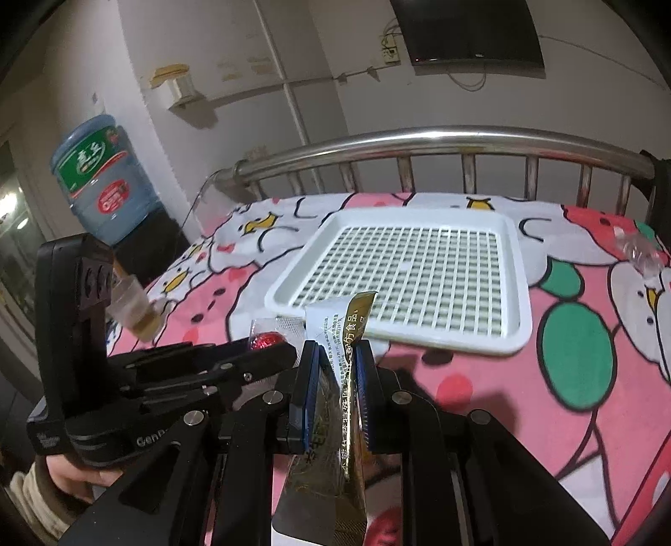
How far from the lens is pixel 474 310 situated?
256 millimetres

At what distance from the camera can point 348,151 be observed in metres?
0.513

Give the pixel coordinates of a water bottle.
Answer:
(104, 181)

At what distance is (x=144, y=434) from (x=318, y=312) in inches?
4.05

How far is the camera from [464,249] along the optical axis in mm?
338

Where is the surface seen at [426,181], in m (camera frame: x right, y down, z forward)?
(0.562, -0.570, 1.470)

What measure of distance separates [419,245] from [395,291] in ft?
0.327

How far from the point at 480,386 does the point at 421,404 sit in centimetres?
18.0

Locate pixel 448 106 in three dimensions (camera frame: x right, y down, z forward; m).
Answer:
(0.626, -0.924, 1.124)

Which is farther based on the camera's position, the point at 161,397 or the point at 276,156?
the point at 276,156

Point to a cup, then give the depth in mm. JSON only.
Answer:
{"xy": [138, 307], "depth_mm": 359}

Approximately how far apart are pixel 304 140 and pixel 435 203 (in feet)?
2.742

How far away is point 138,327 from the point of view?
0.362 meters

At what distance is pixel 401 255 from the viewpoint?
1.196 feet

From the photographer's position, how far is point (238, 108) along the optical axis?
72.3 cm

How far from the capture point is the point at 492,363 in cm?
21.4

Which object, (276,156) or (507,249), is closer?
(507,249)

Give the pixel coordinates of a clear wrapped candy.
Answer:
(639,248)

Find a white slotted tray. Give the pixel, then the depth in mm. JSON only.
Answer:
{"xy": [517, 295], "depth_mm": 228}

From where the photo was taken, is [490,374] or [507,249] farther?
[507,249]

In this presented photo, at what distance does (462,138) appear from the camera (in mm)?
404
